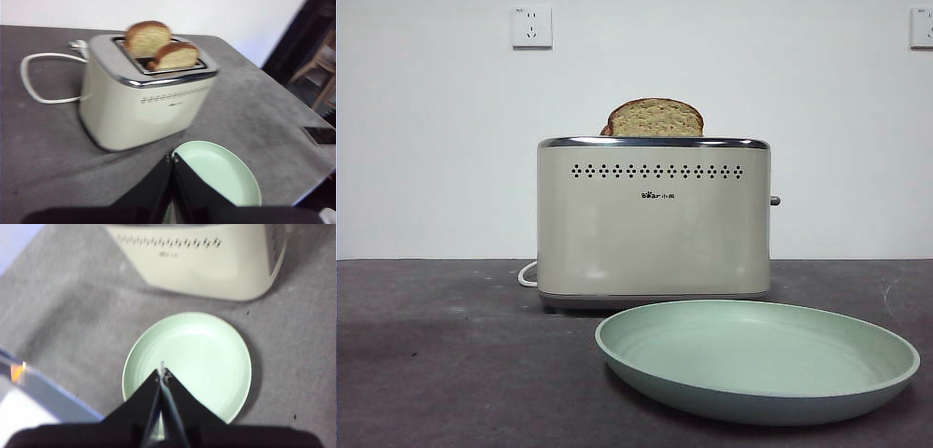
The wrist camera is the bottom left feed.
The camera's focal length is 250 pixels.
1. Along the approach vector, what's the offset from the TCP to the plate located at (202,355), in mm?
approx. 240 millimeters
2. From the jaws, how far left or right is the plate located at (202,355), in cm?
right 6.5 centimeters
